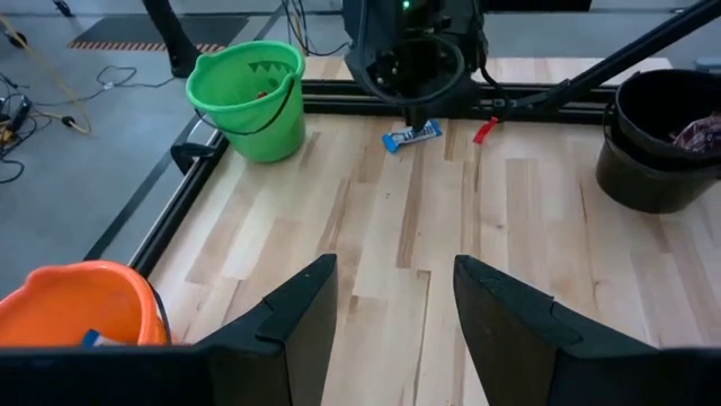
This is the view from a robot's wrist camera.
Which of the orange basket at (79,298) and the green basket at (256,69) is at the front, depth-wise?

The orange basket.

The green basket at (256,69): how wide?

146 millimetres.

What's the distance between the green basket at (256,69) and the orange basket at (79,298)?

397 millimetres.

